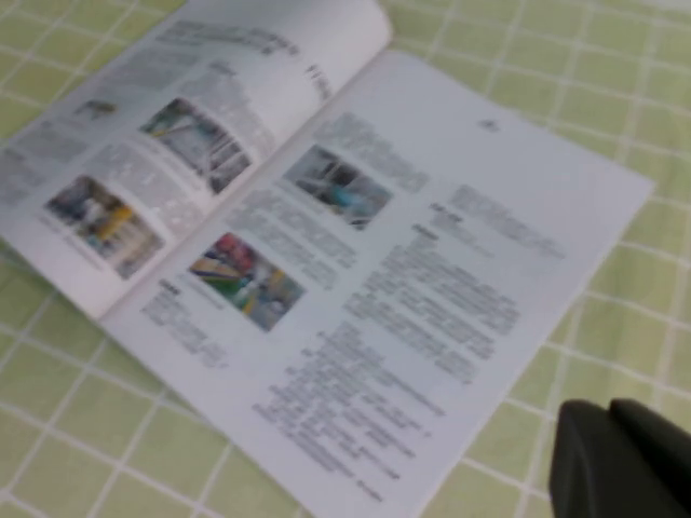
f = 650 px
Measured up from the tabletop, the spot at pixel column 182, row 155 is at 3 cm.
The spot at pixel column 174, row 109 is 4 cm above the tabletop.
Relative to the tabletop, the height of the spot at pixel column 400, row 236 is 0 cm.
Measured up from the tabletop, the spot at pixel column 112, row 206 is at 3 cm.
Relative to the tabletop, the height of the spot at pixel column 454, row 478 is 0 cm.
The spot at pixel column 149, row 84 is 2 cm above the tabletop.
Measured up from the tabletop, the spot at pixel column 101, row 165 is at 4 cm.
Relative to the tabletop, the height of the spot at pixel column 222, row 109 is 4 cm.
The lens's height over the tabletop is 34 cm.
